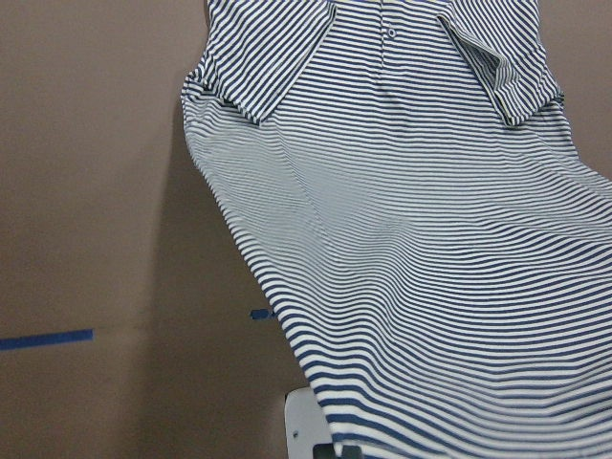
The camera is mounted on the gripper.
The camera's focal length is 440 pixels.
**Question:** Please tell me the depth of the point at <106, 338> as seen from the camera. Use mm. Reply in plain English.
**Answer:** In this image, the depth of the point at <106, 338> is roughly 413 mm.

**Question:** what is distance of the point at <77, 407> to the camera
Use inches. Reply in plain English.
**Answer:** The point at <77, 407> is at a depth of 16.0 in.

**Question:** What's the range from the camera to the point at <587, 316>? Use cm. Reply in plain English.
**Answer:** In this image, the depth of the point at <587, 316> is roughly 33.3 cm.

